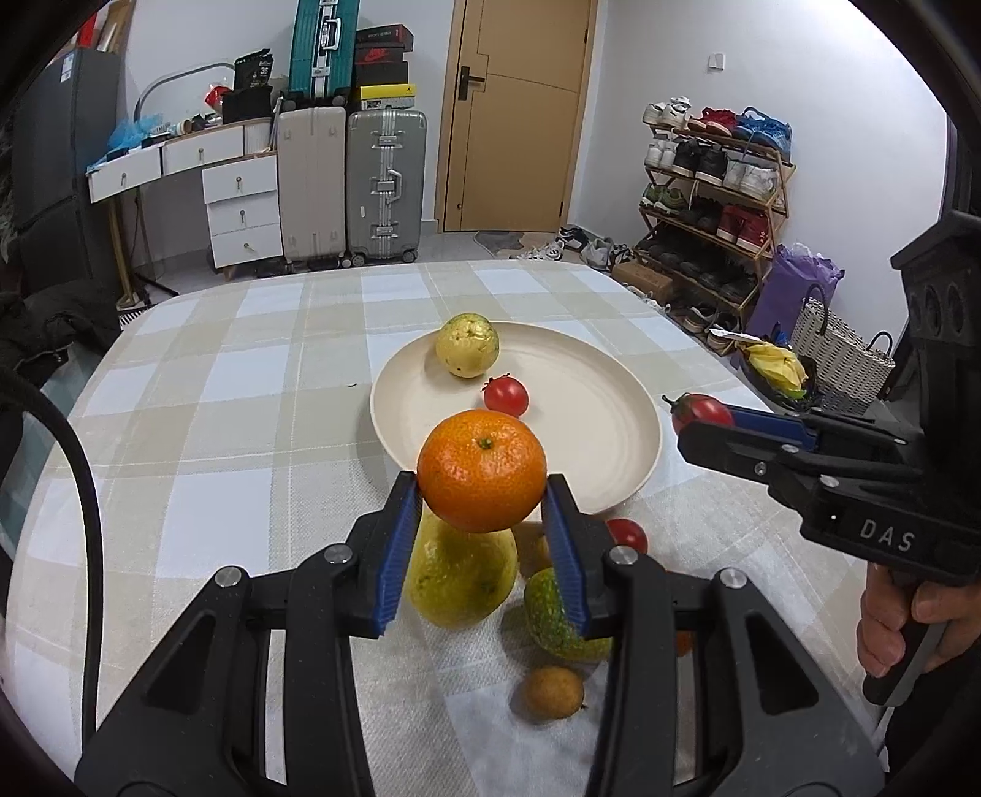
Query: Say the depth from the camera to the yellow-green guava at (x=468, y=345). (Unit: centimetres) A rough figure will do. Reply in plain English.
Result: The range from the camera to the yellow-green guava at (x=468, y=345) is 27 centimetres.
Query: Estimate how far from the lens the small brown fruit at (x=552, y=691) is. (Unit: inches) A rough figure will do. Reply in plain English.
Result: The distance between the lens and the small brown fruit at (x=552, y=691) is 4 inches.
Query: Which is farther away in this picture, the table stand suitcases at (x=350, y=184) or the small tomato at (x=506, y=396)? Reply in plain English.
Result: Looking at the table stand suitcases at (x=350, y=184) and the small tomato at (x=506, y=396), the one further back is the table stand suitcases.
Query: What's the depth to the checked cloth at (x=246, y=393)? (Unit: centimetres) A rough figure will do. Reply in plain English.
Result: The z-distance from the camera to the checked cloth at (x=246, y=393) is 26 centimetres.
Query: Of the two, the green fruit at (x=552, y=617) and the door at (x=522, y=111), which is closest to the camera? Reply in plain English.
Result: The green fruit at (x=552, y=617) and the door at (x=522, y=111) differ in depth, and the closer of them is the green fruit.
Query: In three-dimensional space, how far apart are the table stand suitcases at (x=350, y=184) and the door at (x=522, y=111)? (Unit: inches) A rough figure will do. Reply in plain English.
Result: The segment joining the table stand suitcases at (x=350, y=184) and the door at (x=522, y=111) has a length of 49 inches.
